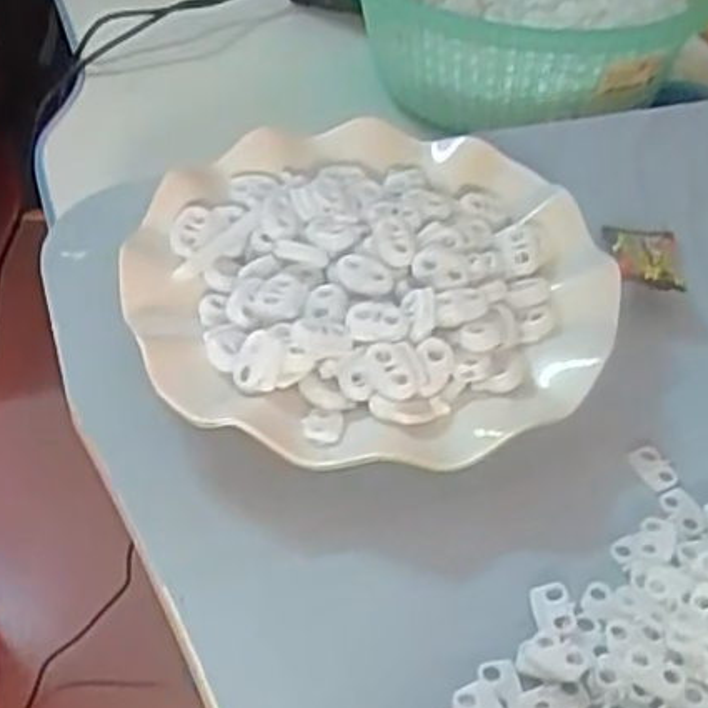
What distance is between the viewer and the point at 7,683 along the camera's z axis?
3.538 ft

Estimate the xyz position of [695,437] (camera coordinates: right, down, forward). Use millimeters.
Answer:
(124, 30, 357)

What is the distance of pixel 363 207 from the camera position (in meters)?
0.39

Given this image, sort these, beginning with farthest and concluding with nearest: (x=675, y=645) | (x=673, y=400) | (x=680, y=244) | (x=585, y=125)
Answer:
(x=585, y=125) → (x=680, y=244) → (x=673, y=400) → (x=675, y=645)

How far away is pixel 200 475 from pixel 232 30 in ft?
1.49

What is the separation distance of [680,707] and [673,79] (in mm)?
475

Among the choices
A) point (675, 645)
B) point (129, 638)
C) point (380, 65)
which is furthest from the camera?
point (129, 638)

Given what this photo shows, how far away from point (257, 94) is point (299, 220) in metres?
0.33

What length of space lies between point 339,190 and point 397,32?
224mm

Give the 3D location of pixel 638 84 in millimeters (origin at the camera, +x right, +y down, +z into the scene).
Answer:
(161, -153, 560)

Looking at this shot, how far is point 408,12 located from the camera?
0.55 meters

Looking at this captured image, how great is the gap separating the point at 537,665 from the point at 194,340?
159 mm

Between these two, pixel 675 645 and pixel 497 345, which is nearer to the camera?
pixel 675 645

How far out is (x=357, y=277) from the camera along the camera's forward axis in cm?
36.4

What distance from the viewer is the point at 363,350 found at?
34.2 cm

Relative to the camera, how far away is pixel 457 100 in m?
0.57

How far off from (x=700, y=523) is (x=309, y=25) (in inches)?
18.52

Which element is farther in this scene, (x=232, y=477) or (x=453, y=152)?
(x=453, y=152)

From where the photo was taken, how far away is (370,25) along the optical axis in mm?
616

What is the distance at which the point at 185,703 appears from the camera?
1.06m

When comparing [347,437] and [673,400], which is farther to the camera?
[673,400]

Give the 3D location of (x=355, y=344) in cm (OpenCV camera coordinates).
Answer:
(0.1, -0.3, 34.5)

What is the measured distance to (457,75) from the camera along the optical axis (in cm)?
55.7
